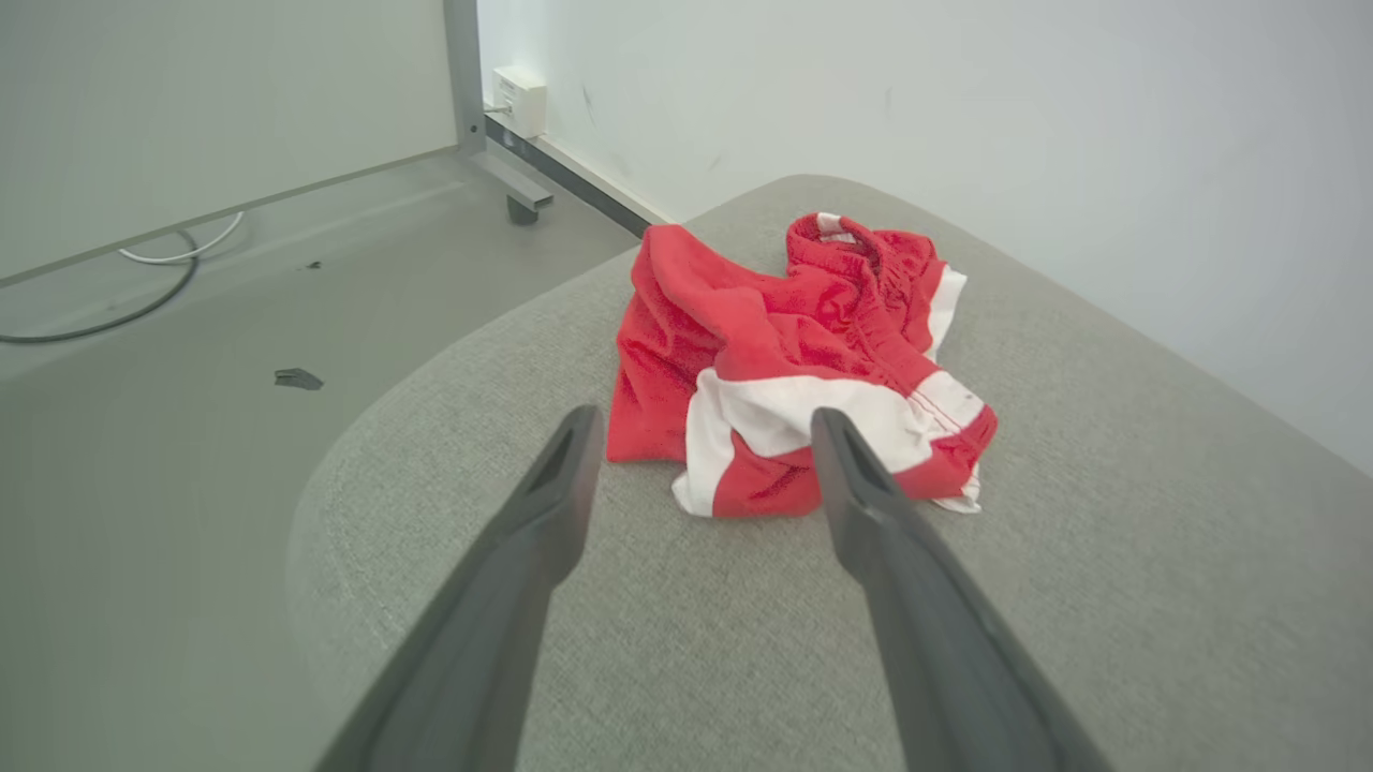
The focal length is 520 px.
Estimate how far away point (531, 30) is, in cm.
81.3
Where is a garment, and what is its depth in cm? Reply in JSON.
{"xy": [751, 346], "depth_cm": 17.2}
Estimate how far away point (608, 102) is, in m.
0.79
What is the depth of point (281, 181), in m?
0.69
